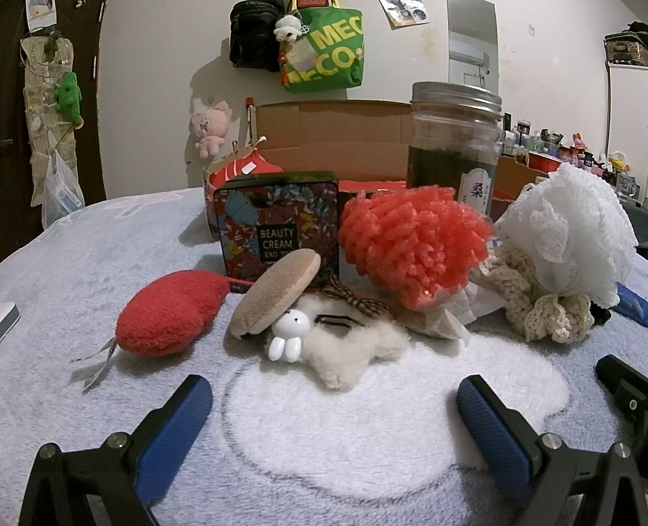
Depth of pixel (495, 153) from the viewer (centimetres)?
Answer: Approximately 14.6 centimetres.
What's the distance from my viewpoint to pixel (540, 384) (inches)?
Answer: Approximately 3.9 inches.
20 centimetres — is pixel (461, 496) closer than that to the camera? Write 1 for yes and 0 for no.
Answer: 1
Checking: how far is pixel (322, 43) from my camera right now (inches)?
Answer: Approximately 35.7 inches.
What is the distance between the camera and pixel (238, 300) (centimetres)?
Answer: Approximately 16.8 centimetres.
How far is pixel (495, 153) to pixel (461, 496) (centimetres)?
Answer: Approximately 17.2 centimetres.
